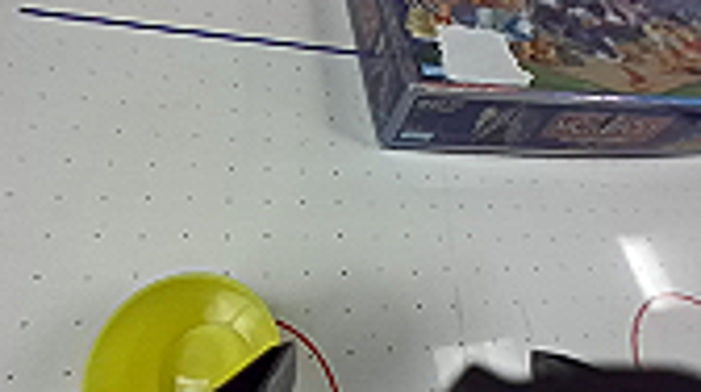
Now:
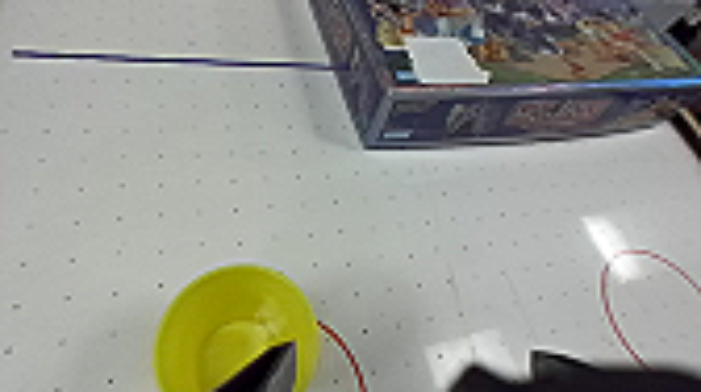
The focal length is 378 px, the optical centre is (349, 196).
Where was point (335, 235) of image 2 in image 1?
[334, 239]
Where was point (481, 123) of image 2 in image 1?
[516, 130]
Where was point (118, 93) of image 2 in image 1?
[124, 62]
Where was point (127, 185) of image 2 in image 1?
[117, 162]
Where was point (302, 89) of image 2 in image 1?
[320, 75]
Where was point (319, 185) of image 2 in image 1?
[323, 182]
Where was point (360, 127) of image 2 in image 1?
[378, 122]
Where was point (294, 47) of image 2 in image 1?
[318, 29]
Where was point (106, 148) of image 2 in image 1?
[102, 119]
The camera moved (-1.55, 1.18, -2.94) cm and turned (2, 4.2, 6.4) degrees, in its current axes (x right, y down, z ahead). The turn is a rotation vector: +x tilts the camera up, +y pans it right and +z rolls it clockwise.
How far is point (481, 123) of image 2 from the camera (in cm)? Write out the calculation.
Match in image 1: (516, 130)
Lens distortion: small
Corrected for the turn = (516, 130) rotated by (-2, -4.2, -6.4) degrees = (476, 129)
Parallax in y = 129 - 123 = 6 px, too small to triangulate
Depth by eye ~ 34.5 cm
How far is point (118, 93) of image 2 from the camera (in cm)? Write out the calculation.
Match in image 1: (124, 62)
Lens distortion: small
Corrected for the turn = (124, 62) rotated by (-2, -4.2, -6.4) degrees = (74, 99)
Parallax in x = 74 - 118 = -44 px
Pixels from centre = 74 - 349 = -275 px
Depth = (focal length * move right - pixels from centre * move ahead) / parallax = (378 * (-1.55) - (-275) * (-2.94)) / (-44) = (-585.9 - 808.5) / (-44) = -1394.4 / (-44) = 31.7 cm
